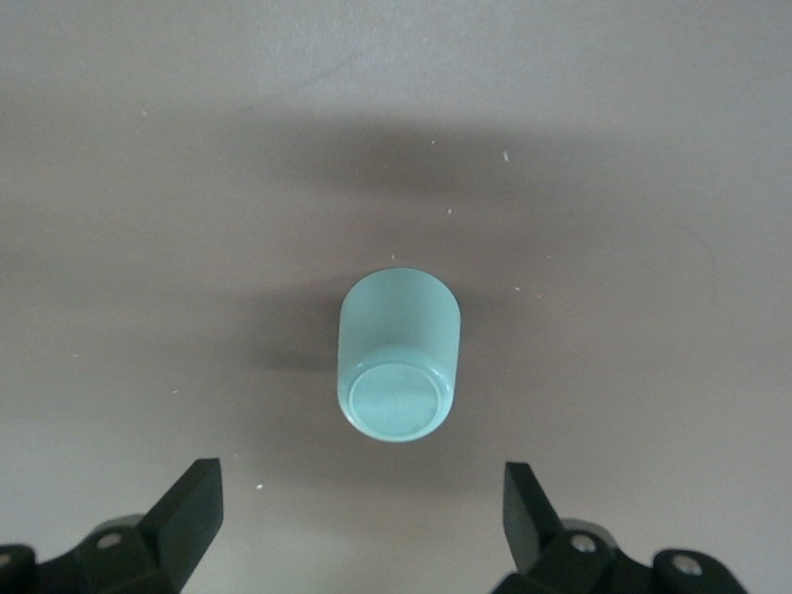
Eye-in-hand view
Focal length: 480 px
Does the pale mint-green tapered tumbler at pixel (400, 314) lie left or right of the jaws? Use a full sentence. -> Horizontally, the pale mint-green tapered tumbler at pixel (400, 314) is offset from the gripper to the right.
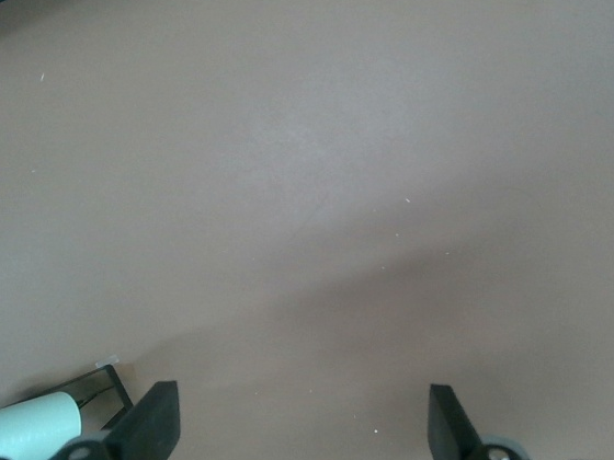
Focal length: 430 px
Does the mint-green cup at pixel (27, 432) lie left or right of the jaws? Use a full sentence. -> Horizontally, the mint-green cup at pixel (27, 432) is offset from the gripper to the left.
